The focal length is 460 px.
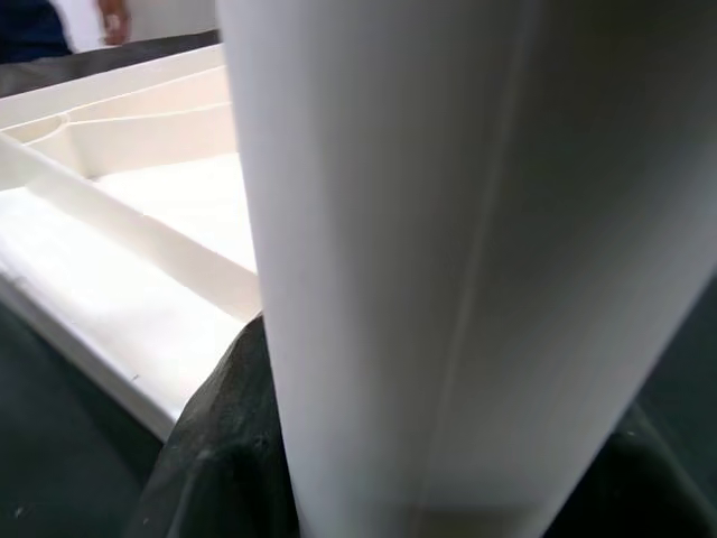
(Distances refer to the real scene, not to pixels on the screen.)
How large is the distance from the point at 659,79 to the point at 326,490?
0.058 m

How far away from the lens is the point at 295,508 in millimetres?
61

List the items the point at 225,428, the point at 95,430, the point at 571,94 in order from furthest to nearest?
1. the point at 95,430
2. the point at 225,428
3. the point at 571,94

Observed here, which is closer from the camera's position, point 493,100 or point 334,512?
point 493,100

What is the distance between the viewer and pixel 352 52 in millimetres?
40

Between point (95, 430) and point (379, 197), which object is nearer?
point (379, 197)

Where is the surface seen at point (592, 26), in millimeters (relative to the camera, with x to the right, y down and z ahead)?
(18, -18, 34)

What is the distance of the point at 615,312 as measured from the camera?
0.050 meters

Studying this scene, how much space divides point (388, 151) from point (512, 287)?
19 mm

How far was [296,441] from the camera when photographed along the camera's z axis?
0.059 meters

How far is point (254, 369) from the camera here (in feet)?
0.211

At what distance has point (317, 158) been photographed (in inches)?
1.84

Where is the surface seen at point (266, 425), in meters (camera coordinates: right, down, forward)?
(-0.012, 0.021, 0.058)

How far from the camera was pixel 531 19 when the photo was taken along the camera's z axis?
3.5cm

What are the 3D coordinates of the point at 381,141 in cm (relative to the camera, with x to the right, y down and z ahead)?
(0.2, -1.2, 4.3)

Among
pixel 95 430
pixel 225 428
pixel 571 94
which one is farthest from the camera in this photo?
pixel 95 430

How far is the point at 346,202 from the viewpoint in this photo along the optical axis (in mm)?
47

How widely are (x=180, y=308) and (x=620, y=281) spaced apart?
151 mm

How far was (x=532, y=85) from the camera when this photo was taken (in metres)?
0.038

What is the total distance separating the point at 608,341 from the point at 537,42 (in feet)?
0.115

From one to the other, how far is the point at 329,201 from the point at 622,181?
0.028 m

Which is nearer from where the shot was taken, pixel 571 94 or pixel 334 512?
pixel 571 94
